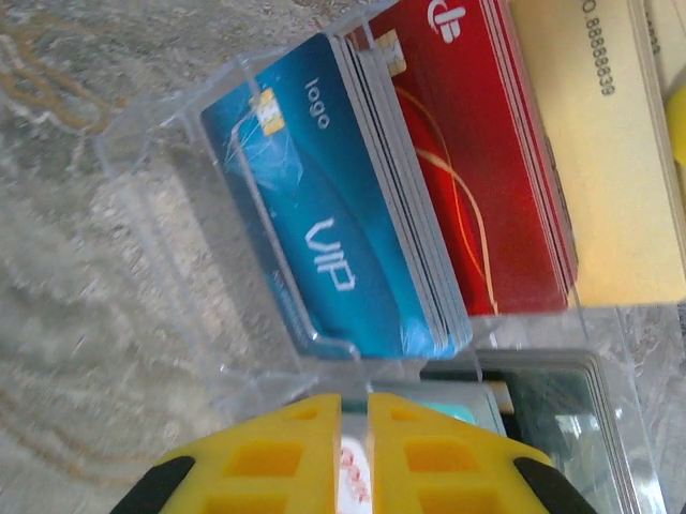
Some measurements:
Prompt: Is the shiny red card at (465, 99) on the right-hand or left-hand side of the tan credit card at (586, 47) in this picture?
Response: Left

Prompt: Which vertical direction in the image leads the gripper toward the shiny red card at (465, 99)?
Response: Up

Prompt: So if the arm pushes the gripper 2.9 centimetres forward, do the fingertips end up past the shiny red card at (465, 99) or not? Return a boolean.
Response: False

